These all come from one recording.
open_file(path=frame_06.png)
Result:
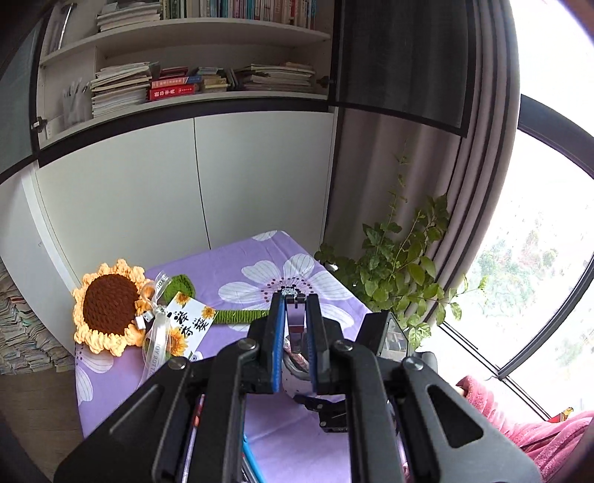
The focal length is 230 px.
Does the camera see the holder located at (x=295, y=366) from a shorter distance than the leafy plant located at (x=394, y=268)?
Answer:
Yes.
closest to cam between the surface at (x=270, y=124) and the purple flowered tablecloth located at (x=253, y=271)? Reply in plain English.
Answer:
Looks like the purple flowered tablecloth located at (x=253, y=271).
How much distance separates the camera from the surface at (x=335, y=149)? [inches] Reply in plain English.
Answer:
About 35.3 inches from the camera.
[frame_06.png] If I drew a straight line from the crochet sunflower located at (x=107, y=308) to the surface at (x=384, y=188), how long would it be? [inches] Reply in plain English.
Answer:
~34.8 inches
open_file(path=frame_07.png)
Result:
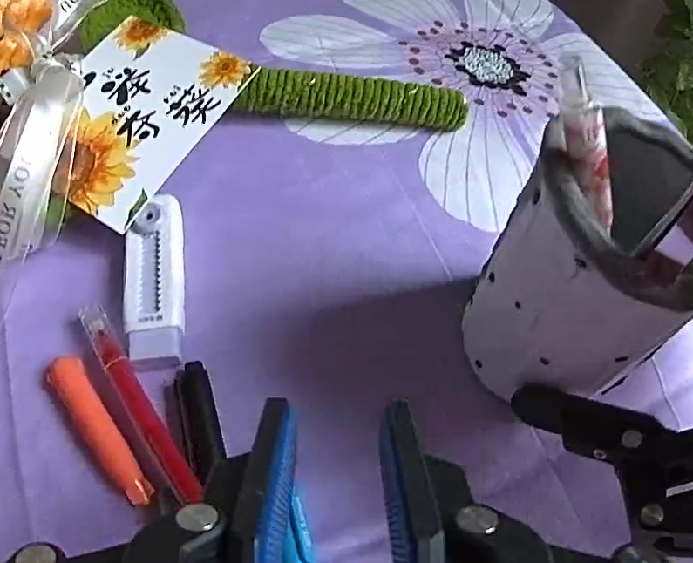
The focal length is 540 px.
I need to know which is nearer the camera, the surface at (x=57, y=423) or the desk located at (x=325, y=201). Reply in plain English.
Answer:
Closer: the surface at (x=57, y=423)
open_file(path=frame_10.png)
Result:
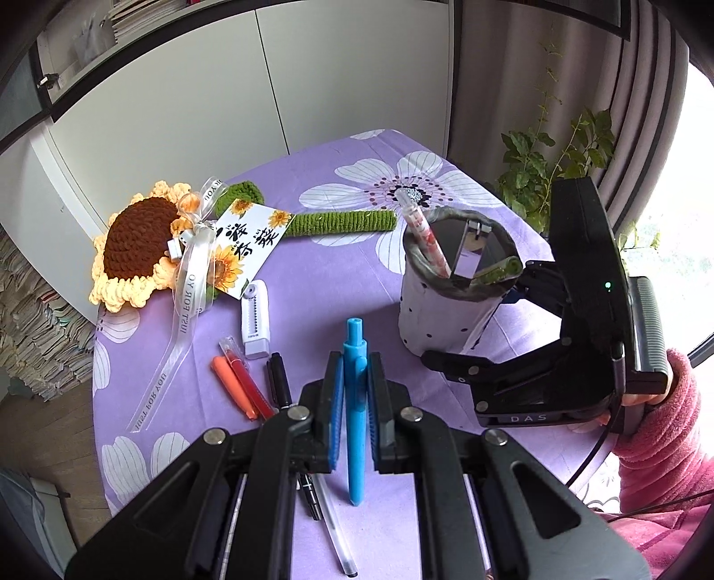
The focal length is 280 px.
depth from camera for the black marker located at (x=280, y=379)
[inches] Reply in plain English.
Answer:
Depth: 7.9 inches.
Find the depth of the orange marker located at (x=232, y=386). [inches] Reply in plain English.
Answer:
7.7 inches or so.
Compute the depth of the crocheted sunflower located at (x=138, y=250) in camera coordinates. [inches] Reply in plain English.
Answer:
It's about 9.4 inches away.
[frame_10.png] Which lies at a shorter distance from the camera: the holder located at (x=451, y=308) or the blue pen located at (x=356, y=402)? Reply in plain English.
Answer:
That would be the blue pen.
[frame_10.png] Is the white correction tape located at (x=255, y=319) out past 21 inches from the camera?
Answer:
No.
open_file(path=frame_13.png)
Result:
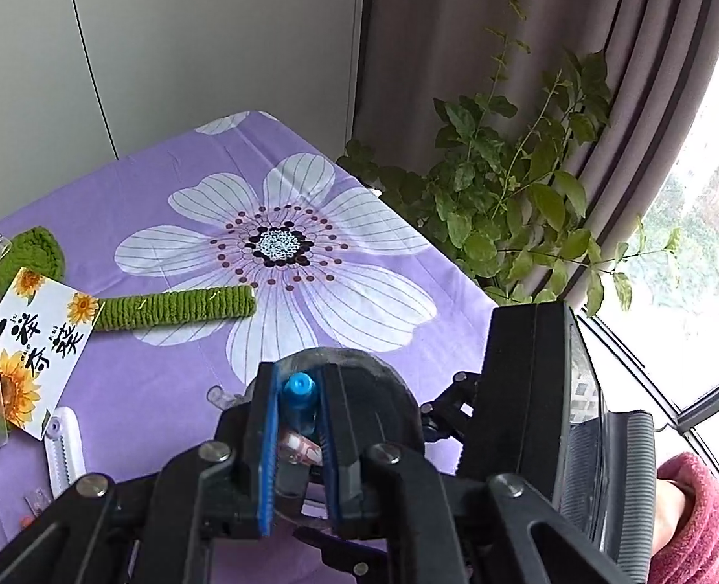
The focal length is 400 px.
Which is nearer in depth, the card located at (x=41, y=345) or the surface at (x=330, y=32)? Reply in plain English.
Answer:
The card located at (x=41, y=345) sits closer.
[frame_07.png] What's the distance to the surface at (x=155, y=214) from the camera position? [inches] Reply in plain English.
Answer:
I'd say 8.4 inches.
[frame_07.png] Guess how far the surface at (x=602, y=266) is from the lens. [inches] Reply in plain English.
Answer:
The surface at (x=602, y=266) sits about 4.7 inches away.
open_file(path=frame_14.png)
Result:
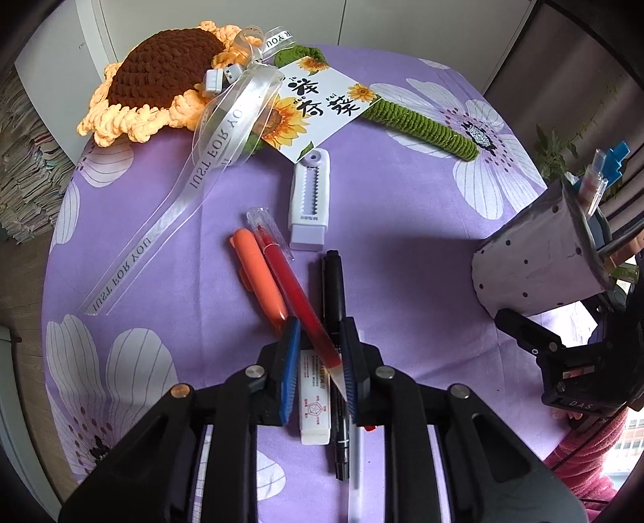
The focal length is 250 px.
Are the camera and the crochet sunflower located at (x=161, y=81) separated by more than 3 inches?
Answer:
Yes.
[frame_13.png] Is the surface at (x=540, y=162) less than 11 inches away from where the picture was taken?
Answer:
No.
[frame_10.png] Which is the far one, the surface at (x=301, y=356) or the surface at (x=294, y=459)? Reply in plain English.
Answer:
I'd go with the surface at (x=301, y=356).
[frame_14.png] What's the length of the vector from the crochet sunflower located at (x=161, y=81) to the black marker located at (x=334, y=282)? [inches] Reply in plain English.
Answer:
Close to 8.6 inches.
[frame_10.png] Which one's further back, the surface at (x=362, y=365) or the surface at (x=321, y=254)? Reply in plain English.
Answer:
It would be the surface at (x=321, y=254).
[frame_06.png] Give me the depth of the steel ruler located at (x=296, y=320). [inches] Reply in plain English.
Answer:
About 4.7 inches from the camera.
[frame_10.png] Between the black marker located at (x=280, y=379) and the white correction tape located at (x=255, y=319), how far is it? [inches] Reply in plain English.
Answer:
2.4 inches or so.
